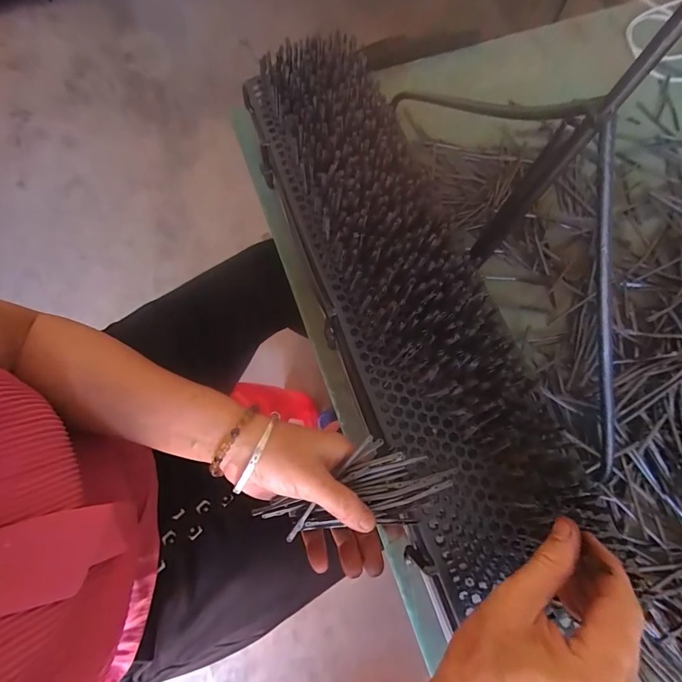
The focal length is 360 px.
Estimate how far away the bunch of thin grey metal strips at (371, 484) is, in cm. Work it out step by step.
Edge pixels: (252, 514), (453, 471)
True size ≈ 15.5 cm
Size in pixels = sqrt((453 - 252)^2 + (514 - 471)^2) = 206 px
Distance = focal length * true size / size in pixels = 360 * 15.5 / 206 = 27.1 cm
